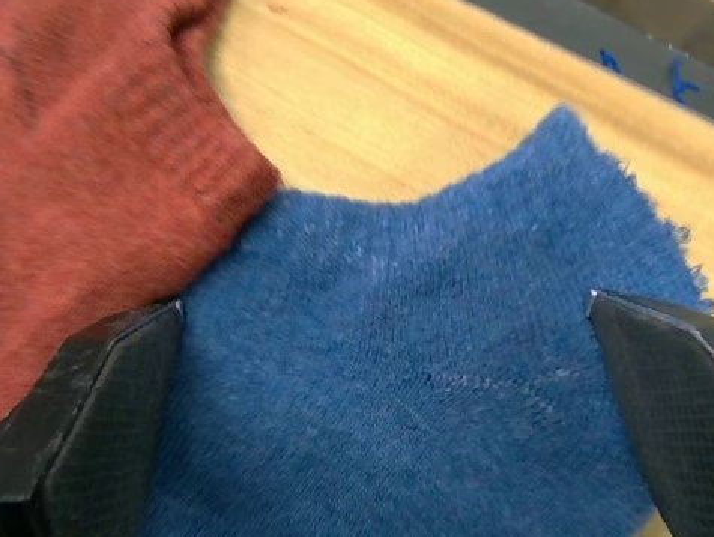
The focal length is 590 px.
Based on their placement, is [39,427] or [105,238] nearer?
[39,427]

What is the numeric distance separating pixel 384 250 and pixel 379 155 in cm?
2.1

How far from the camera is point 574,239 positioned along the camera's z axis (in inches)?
4.25

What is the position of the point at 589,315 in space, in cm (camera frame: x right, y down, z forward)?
(4.0, 0.8, 10.1)

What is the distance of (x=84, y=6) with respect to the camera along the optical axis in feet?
0.39

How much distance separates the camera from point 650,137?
120 mm

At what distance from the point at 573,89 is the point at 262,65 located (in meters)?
0.07

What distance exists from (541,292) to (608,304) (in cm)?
1.1

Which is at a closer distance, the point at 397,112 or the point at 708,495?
the point at 708,495

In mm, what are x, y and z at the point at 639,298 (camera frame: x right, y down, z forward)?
(46, 5, 96)

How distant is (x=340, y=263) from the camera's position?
106mm

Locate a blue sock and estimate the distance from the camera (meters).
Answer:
(429, 406), 0.097 meters

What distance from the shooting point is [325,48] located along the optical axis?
0.411ft

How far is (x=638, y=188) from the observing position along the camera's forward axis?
11.4 centimetres

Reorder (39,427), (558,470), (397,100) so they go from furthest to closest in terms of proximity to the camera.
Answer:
1. (397,100)
2. (558,470)
3. (39,427)

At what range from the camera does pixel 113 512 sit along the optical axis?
7.1 centimetres

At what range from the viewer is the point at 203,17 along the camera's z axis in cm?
12.4

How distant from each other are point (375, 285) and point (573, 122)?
0.173 ft
